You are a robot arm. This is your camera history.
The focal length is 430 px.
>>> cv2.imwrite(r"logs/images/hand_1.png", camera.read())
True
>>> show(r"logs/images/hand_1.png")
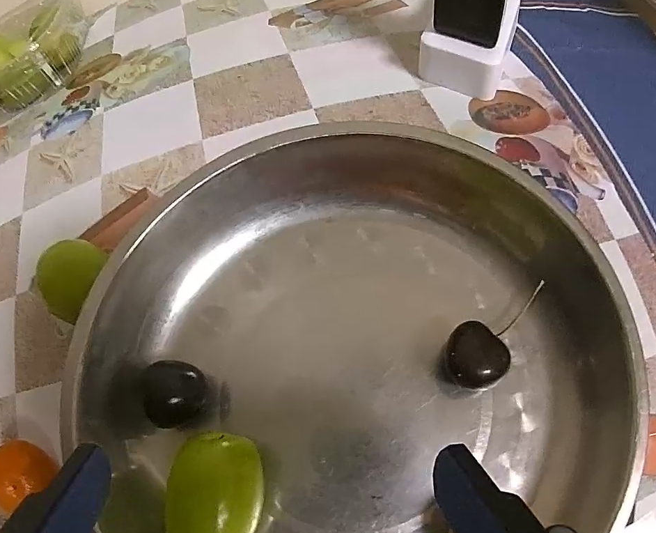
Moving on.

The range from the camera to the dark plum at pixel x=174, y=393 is 6.1 inches.
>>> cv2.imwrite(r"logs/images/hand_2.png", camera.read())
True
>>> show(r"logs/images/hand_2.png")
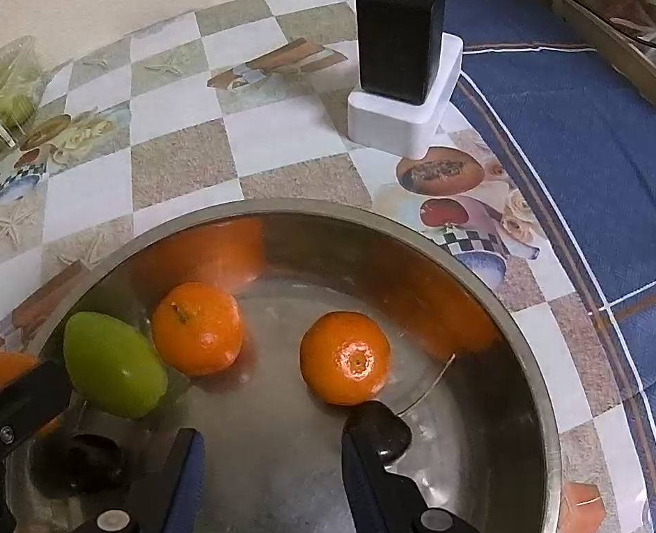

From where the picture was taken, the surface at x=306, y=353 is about 6.5 inches away.
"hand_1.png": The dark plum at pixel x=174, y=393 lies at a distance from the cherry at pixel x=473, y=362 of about 4.6 inches.
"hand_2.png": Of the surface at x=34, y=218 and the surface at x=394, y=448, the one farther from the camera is the surface at x=34, y=218.
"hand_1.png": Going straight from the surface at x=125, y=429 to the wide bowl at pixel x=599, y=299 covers 8.2 inches.
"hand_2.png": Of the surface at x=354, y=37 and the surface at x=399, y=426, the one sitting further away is the surface at x=354, y=37.
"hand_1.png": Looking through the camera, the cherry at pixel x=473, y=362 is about 6.0 inches away.
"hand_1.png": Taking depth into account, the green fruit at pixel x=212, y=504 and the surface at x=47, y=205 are 8.5 inches apart.
